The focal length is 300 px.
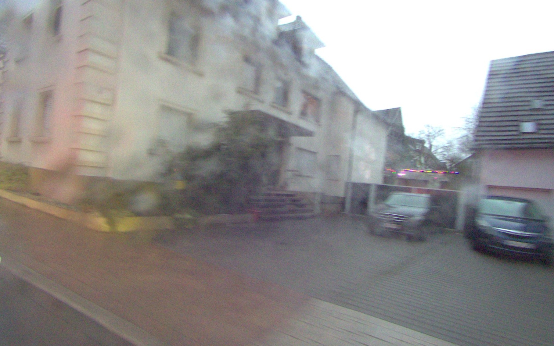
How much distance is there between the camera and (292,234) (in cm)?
823

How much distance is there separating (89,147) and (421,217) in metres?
9.26

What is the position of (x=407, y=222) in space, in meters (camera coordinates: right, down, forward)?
(3.96, 1.46, 9.04)

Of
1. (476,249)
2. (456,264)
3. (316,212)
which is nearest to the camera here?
(456,264)

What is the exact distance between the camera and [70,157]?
744cm

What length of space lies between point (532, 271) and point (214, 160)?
806 centimetres

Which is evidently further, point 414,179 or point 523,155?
point 414,179

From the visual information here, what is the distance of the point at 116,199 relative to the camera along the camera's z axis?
591 cm

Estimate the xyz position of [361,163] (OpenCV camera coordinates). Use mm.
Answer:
(4808, -509, 17124)

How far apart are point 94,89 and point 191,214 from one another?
370 centimetres

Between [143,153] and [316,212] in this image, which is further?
[316,212]

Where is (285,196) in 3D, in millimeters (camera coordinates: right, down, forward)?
(374, 990, 13286)

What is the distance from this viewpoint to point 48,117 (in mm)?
9090

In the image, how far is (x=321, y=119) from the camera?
1607 centimetres

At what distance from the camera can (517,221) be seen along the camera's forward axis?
7.52 metres

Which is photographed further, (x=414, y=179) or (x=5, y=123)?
(x=414, y=179)

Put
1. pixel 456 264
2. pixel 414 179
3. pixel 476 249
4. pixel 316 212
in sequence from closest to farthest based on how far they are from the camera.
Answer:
pixel 456 264
pixel 476 249
pixel 316 212
pixel 414 179

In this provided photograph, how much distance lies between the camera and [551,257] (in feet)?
23.0

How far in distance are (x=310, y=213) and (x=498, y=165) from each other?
906cm

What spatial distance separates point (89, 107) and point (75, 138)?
81 cm

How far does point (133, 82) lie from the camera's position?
8.07 m

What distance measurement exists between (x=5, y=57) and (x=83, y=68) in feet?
28.9

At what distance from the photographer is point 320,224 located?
35.7 feet
